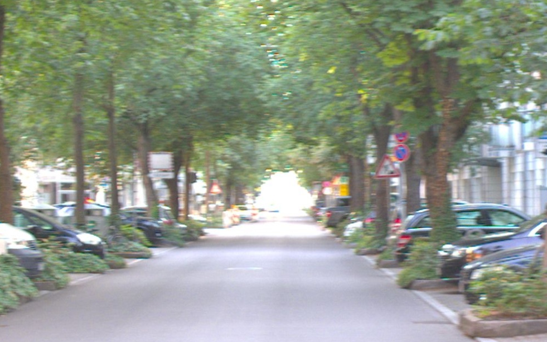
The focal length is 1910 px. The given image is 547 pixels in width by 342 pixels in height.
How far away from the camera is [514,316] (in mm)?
22371

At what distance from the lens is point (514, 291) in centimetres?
2234

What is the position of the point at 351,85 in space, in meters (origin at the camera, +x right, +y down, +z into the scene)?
(2.49, -2.72, 61.18)

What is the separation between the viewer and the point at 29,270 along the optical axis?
31.0 m

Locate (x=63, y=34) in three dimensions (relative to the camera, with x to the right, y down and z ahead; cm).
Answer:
(-447, -286, 4065)

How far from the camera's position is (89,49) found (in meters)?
40.5

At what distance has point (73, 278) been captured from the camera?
3611cm

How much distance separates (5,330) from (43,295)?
6.66m

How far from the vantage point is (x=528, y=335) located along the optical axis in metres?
21.6

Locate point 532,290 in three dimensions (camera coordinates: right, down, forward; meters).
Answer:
(3.02, 1.38, 22.17)

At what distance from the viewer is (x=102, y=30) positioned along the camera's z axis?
40.4 m

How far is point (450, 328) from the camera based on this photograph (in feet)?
78.1

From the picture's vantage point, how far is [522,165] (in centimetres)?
7853
